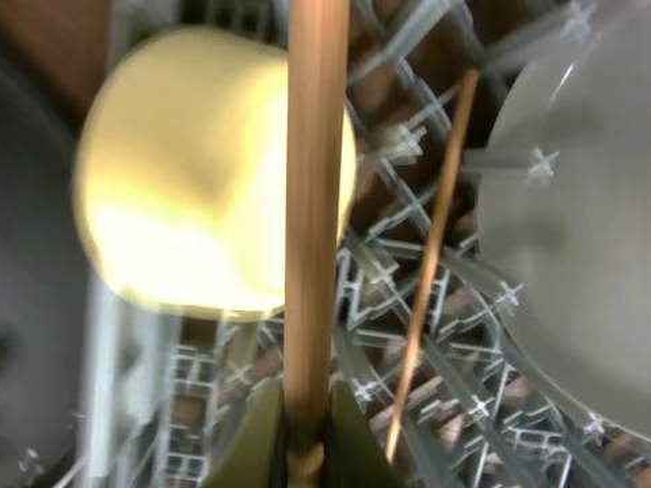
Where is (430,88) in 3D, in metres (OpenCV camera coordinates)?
(0.059, -0.088, 0.253)

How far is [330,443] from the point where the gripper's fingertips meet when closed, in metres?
0.020

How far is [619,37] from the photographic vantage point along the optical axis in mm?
202

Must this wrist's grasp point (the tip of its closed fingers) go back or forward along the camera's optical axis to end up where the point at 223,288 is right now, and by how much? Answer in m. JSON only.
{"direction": "forward", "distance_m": 0.060}

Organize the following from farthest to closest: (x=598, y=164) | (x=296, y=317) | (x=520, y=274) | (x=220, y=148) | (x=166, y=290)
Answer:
(x=520, y=274) > (x=598, y=164) > (x=166, y=290) > (x=220, y=148) > (x=296, y=317)

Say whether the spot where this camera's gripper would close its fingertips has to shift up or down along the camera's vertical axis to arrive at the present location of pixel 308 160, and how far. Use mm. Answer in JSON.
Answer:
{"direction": "up", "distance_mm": 48}

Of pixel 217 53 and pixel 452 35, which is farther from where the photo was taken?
pixel 452 35

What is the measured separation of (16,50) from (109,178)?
168mm

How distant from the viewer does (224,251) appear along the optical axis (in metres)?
0.143

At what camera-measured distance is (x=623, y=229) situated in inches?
8.01

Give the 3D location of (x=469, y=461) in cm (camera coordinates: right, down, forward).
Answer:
(9.1, 13.7, 28.2)

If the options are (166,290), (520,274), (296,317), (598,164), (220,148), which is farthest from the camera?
(520,274)

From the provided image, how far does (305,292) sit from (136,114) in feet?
0.337

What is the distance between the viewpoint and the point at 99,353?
169 millimetres

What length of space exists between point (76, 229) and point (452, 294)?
0.230 m

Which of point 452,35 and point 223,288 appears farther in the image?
point 452,35

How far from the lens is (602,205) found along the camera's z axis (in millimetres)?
211

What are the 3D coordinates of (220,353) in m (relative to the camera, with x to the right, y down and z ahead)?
(-0.065, 0.067, 0.265)

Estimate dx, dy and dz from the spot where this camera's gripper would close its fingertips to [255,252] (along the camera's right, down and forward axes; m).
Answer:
(-0.018, -0.032, 0.058)

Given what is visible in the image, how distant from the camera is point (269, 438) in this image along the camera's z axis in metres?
0.068

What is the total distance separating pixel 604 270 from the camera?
20.6 cm

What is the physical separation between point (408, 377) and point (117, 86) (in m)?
0.218

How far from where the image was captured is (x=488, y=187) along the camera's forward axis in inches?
9.74

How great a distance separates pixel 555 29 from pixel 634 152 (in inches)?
2.61

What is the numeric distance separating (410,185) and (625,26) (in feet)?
0.388

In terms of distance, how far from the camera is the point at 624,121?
205mm
